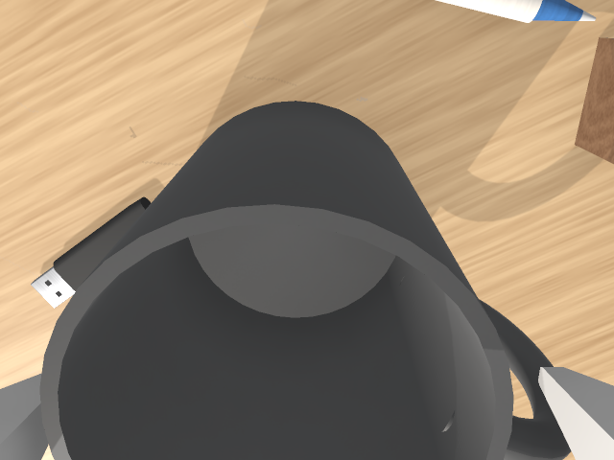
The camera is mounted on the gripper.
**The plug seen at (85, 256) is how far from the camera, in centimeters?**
around 19.4 centimeters

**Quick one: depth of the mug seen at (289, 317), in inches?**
around 8.1 inches

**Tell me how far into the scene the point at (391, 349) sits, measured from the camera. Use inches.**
around 6.3 inches

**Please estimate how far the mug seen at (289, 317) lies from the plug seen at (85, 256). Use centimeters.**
around 7.4 centimeters

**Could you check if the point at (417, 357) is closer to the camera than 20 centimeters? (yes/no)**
yes

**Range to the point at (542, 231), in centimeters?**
around 19.7 centimeters

